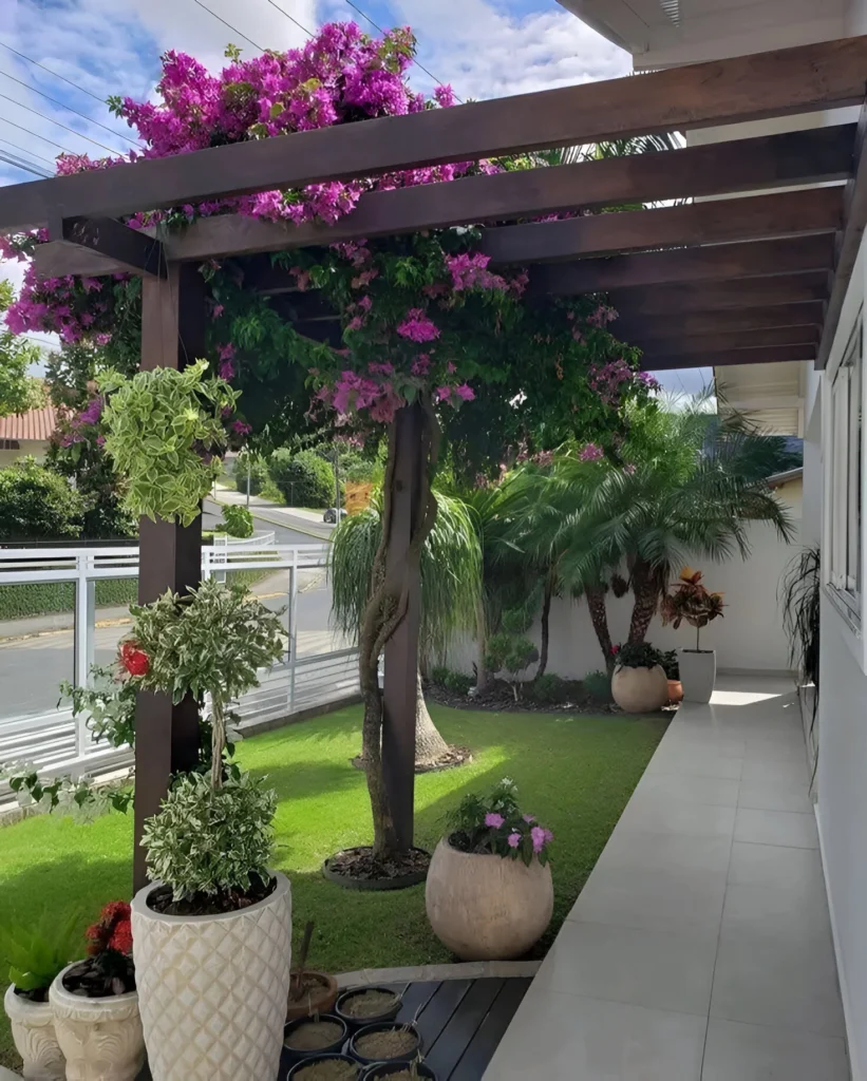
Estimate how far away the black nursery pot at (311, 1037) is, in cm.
284.2
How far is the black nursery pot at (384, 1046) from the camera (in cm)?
285.7
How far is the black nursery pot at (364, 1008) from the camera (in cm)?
306.4
